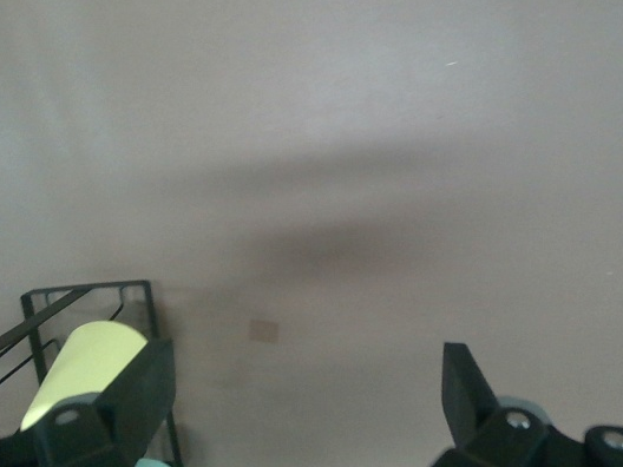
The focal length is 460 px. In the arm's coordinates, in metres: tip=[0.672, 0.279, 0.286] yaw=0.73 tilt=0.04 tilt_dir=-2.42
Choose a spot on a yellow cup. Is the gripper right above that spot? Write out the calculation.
Yellow cup: pixel (86, 374)
Going straight down, the gripper lands at: (342, 212)
Gap right in the picture: about -0.166 m
Gap up in the picture: about -0.080 m
Picture right, in the arm's axes = (cos(yaw), sin(yaw)) = (cos(0.73), sin(0.73)) = (0.745, 0.667)
Picture up, in the arm's axes = (-sin(yaw), cos(yaw)) = (-0.667, 0.745)
Move = gap right * picture right + gap up * picture up = -0.166 * (0.745, 0.667) + (-0.080) * (-0.667, 0.745) = (-0.070, -0.170) m
Goal = tip + move = (0.672, 0.279) + (-0.070, -0.170) = (0.602, 0.109) m
Length of the move = sqrt((-0.070)^2 + (-0.170)^2) = 0.184 m
Lined up (within 0.02 m)? 0.184 >= 0.02, so no
